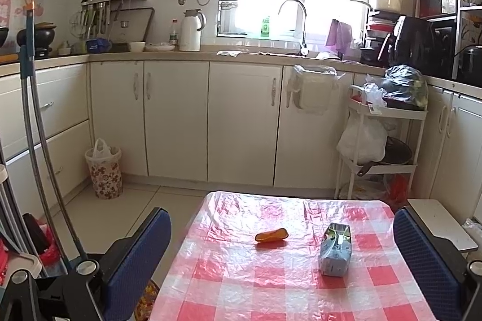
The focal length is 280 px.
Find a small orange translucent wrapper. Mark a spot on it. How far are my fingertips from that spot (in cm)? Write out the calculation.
Where the fingertips would meet: at (279, 203), depth ≈ 13.1 cm
Small orange translucent wrapper: at (278, 234), depth ≈ 55.6 cm
Ahead = object depth − fingertip depth = 55.6 − 13.1 = 42.5 cm
Right of the fingertips ≈ -0.3 cm
Down from the fingertips ≈ 18.3 cm
Total distance = √(ahead² + right² + down²) = √(42.5² + (-0.3)² + 18.3²) = 46.3 cm
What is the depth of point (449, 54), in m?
1.279
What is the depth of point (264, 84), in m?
1.367
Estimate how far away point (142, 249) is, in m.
0.083
